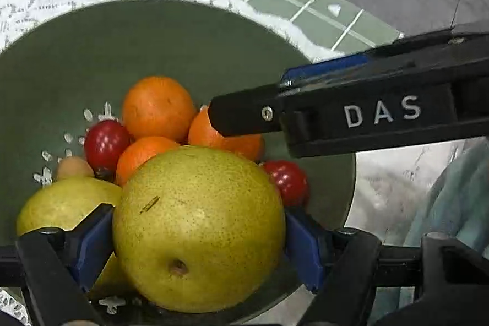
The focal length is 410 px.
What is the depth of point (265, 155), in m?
0.26
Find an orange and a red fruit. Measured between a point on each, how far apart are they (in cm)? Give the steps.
Orange: pixel (158, 108), depth ≈ 24.5 cm
Red fruit: pixel (296, 193), depth ≈ 19.7 cm
Difference across the image ≈ 8.4 cm
Depth difference = 24.5 - 19.7 = 4.8 cm
Distance = sqrt(difference across the image^2 + depth difference^2) = sqrt(8.4^2 + 4.8^2) = 9.7 cm
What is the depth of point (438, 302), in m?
0.06
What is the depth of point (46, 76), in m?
0.23
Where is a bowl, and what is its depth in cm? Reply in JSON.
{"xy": [27, 113], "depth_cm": 22.8}
